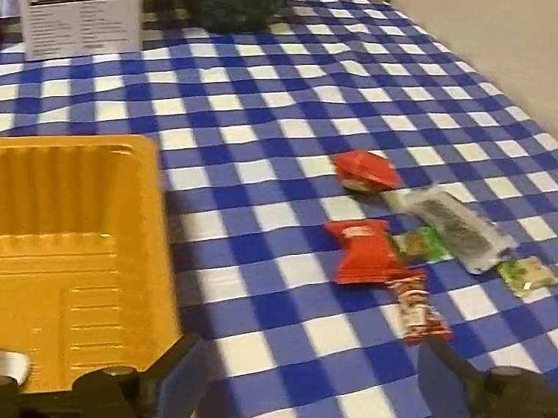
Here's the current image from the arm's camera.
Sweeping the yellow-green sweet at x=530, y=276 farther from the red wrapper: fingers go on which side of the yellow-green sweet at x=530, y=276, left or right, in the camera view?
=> Left
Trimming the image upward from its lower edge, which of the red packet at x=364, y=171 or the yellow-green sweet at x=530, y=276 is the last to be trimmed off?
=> The red packet
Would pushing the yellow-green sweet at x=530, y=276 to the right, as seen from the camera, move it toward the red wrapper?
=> No
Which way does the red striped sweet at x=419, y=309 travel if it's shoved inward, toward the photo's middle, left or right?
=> Left
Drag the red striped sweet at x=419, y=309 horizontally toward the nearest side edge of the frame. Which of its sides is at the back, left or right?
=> Left
